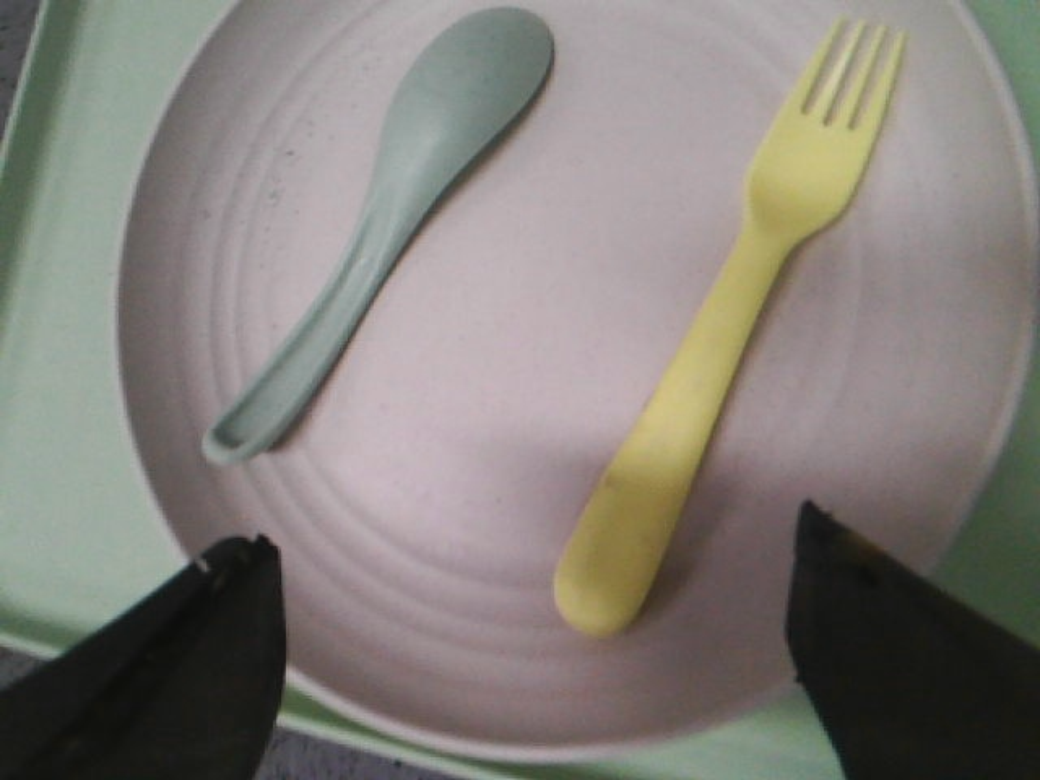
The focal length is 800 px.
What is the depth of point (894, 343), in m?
0.194
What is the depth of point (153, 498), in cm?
20.4
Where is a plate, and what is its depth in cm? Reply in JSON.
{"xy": [420, 502], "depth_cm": 21.8}
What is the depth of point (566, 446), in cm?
21.2
